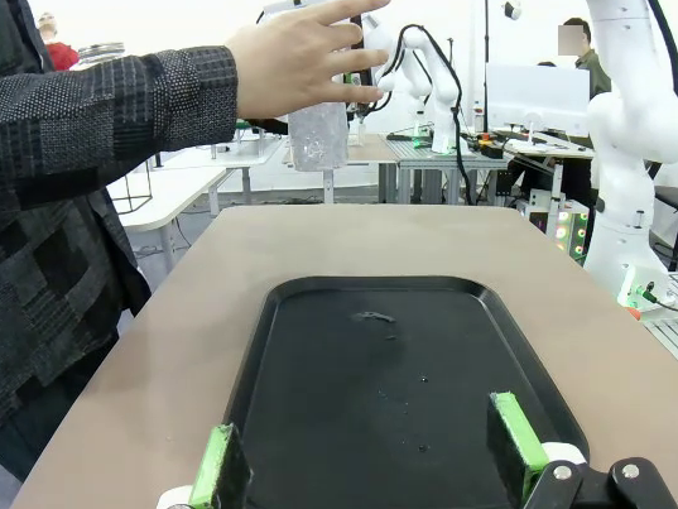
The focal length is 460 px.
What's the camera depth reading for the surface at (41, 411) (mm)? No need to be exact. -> 404
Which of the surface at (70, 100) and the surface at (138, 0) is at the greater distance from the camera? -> surface at (138, 0)
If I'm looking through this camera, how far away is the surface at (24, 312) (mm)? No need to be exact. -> 377
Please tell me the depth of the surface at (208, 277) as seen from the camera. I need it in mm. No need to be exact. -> 592
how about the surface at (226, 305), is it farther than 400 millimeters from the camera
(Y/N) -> Y.
